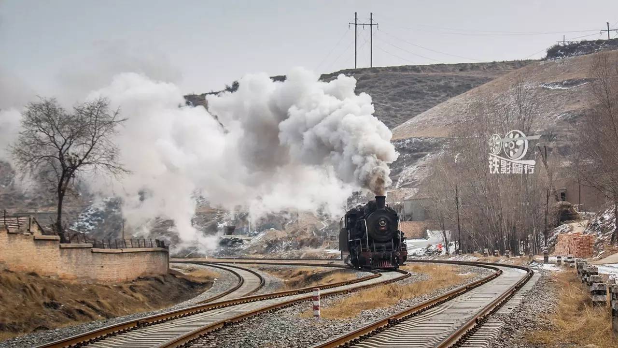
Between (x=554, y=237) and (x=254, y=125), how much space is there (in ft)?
91.0

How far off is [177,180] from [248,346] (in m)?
61.8

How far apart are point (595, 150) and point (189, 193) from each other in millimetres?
41723

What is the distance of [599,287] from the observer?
44.3 ft

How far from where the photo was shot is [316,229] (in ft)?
242

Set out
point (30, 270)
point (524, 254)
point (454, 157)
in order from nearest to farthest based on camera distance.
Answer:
point (30, 270), point (524, 254), point (454, 157)

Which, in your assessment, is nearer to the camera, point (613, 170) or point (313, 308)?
point (313, 308)

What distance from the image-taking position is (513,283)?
21.8 m

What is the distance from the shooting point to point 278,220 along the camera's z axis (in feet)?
252

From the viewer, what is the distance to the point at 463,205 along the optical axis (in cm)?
5531

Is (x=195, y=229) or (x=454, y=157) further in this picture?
(x=195, y=229)

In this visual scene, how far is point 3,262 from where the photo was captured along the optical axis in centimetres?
2184

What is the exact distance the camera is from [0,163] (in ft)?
193

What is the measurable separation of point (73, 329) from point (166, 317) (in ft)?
6.37

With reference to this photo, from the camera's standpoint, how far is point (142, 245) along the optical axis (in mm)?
48969

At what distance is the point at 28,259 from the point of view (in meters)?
23.0

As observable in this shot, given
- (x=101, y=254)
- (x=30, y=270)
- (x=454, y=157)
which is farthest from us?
(x=454, y=157)

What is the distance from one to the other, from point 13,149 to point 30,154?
9.51m

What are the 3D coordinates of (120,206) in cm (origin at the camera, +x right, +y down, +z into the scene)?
(-1930, 334, 6825)

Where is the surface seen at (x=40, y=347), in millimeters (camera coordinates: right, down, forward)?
(-4110, 2655, 10172)

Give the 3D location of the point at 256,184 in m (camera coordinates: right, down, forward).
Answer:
(-5.19, 1.08, 65.88)

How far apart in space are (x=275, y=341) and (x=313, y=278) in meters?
21.8

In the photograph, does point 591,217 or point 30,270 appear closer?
point 30,270
